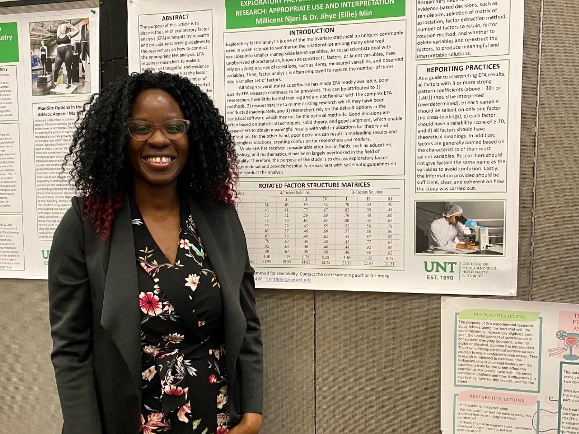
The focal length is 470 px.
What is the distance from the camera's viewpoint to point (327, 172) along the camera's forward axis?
4.50 feet

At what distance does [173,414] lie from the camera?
1.03 meters

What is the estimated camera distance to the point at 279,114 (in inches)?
54.5

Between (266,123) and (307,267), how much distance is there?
44 centimetres

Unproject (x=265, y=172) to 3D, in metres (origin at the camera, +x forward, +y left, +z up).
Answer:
(1.40, 0.07, 0.13)

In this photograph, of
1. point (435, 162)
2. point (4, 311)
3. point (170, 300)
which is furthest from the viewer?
point (4, 311)

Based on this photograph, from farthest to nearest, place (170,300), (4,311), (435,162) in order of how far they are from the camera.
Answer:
(4,311) → (435,162) → (170,300)

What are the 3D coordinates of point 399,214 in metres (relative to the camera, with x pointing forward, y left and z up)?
(1.35, -0.31, 0.01)

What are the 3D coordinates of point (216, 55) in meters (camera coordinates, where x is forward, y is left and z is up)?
(1.40, 0.22, 0.48)

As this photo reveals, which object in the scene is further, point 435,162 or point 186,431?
point 435,162

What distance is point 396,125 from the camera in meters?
1.34

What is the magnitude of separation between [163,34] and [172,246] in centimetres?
72

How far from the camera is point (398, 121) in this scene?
134 centimetres

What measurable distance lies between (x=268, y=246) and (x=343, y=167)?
33 centimetres

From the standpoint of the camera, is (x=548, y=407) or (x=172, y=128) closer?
(x=172, y=128)

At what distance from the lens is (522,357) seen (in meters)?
1.33

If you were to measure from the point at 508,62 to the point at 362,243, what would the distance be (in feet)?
2.05

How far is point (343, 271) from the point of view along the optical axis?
1385 mm

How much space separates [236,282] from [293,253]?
332mm

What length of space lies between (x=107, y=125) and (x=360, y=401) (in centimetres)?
105

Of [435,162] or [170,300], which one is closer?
[170,300]

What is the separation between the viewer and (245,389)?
114 cm

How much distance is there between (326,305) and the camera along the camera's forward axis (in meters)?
1.42
